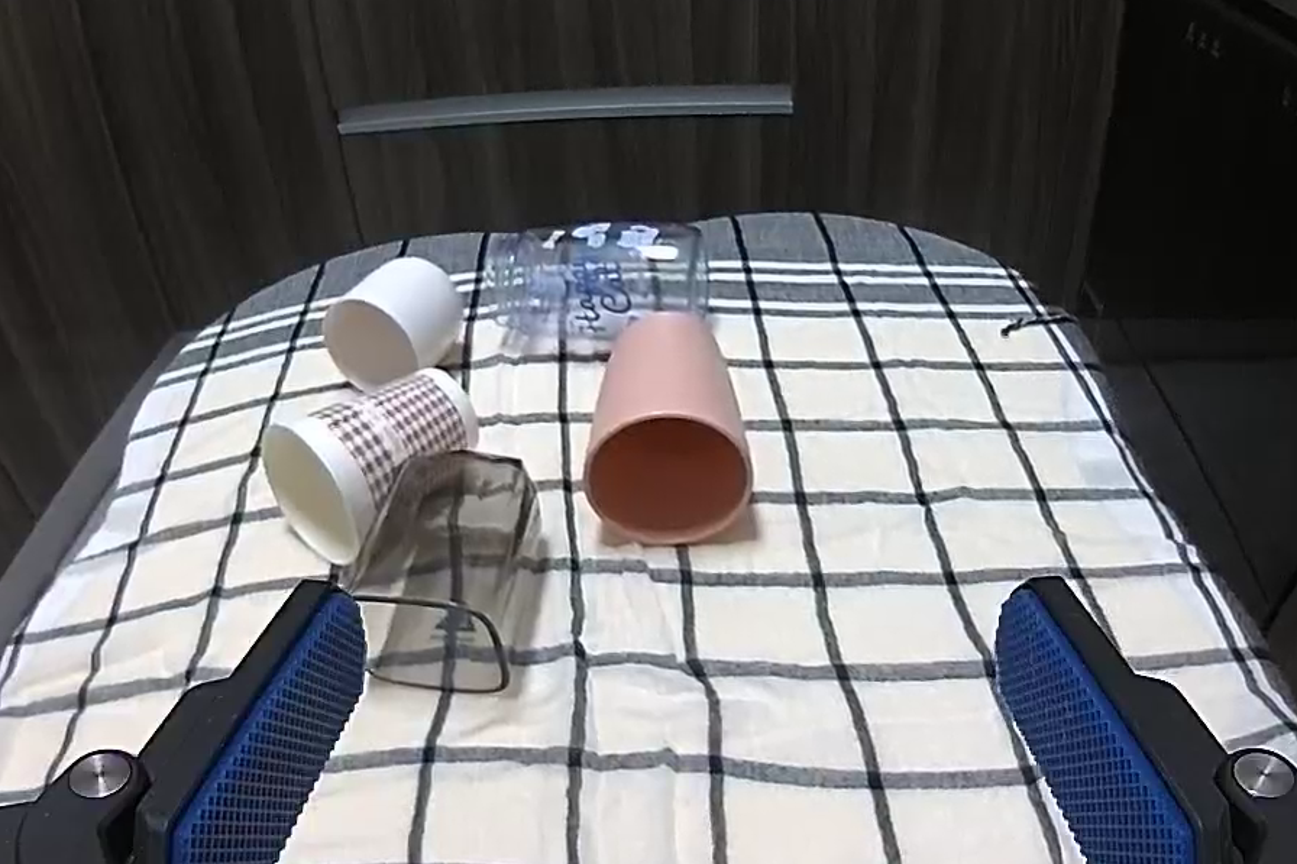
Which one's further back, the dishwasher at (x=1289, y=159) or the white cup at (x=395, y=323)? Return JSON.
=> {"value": "dishwasher"}
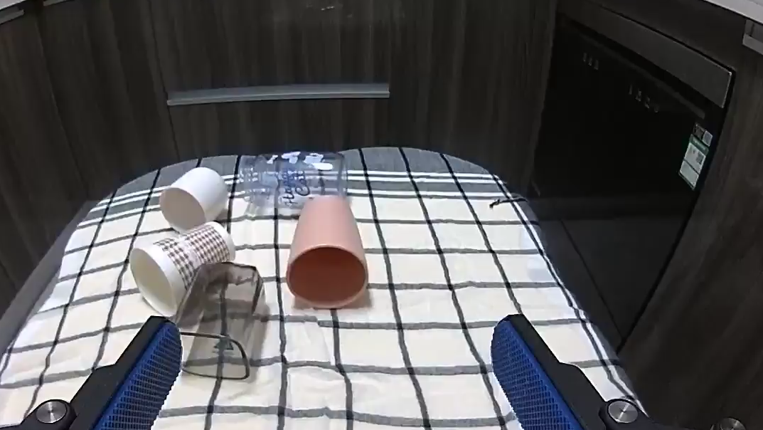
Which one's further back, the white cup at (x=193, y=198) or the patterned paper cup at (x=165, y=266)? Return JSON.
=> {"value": "white cup"}
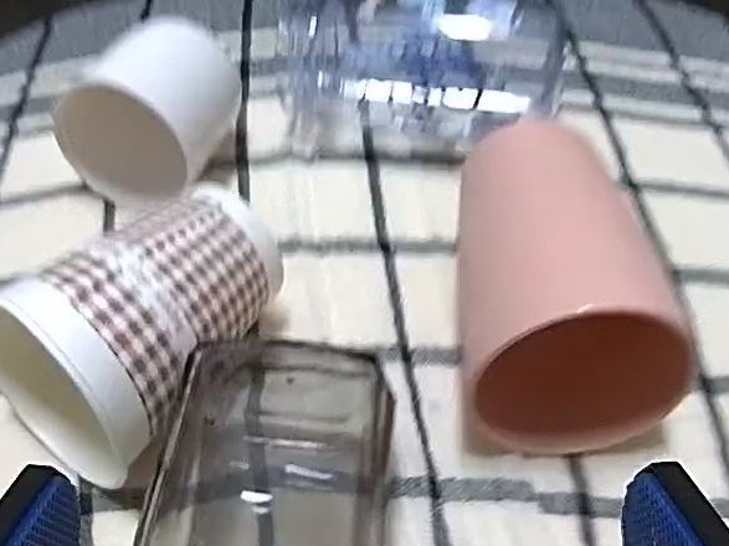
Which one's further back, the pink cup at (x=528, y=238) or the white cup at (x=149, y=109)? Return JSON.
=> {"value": "white cup"}
